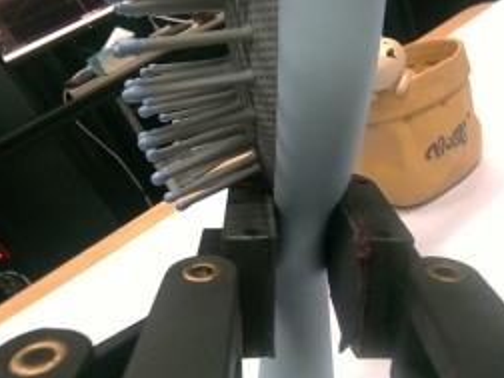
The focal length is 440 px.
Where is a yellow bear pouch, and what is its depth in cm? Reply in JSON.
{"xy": [421, 147], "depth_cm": 25.0}
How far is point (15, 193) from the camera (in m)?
1.574
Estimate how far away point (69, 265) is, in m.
0.463
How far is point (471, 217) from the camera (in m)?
0.247
